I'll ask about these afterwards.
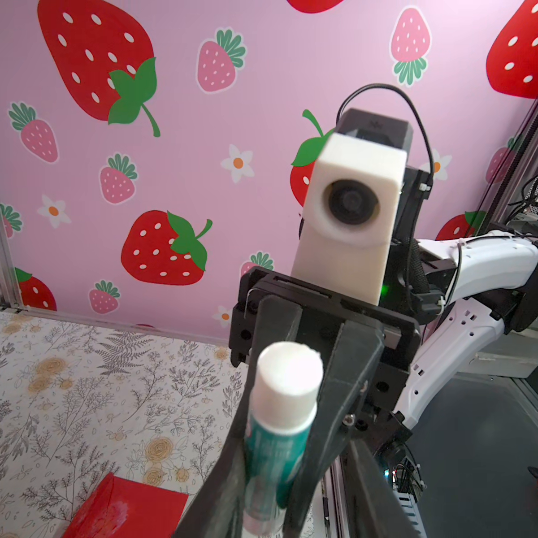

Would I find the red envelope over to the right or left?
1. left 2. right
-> 1
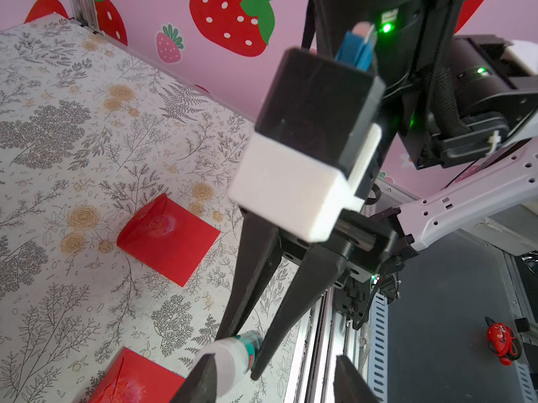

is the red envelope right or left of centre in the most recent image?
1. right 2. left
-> 2
